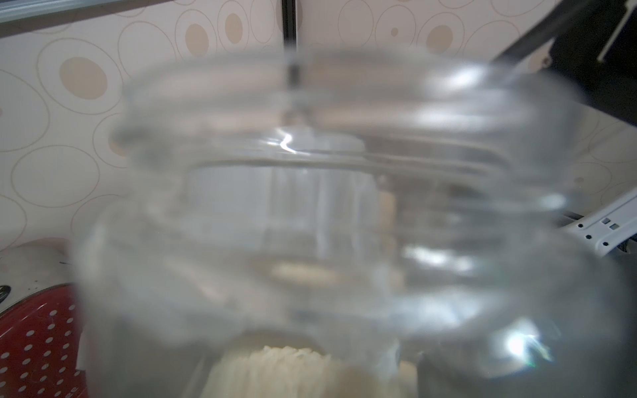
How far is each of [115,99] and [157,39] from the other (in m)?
0.133

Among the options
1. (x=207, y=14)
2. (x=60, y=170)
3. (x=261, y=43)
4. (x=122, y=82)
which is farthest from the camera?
(x=261, y=43)

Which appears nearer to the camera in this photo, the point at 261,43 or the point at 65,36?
the point at 65,36

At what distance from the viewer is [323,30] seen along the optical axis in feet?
2.209

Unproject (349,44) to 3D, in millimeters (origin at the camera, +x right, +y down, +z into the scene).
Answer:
(99, -424, 652)

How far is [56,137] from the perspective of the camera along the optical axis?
0.356 metres

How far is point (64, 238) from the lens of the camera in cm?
41.0

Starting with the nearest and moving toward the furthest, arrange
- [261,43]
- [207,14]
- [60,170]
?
1. [60,170]
2. [207,14]
3. [261,43]

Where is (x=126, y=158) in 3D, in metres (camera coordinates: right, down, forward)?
(-0.388, -0.078, 0.453)

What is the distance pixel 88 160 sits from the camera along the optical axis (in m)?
0.401

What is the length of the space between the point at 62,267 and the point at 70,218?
0.408 ft

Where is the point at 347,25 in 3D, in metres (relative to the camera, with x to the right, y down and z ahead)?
(0.091, -0.463, 0.632)

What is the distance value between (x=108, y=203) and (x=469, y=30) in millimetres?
868

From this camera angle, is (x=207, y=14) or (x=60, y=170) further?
(x=207, y=14)

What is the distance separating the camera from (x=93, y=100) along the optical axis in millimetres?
379

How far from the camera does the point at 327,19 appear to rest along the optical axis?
649 mm

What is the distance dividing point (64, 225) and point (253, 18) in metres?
0.605

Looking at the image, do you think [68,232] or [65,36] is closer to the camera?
[65,36]

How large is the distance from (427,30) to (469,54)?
11.7 cm

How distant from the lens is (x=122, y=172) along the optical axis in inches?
18.05

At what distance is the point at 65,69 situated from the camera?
0.337 meters

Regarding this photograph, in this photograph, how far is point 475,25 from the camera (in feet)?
1.647

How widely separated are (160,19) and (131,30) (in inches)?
2.27
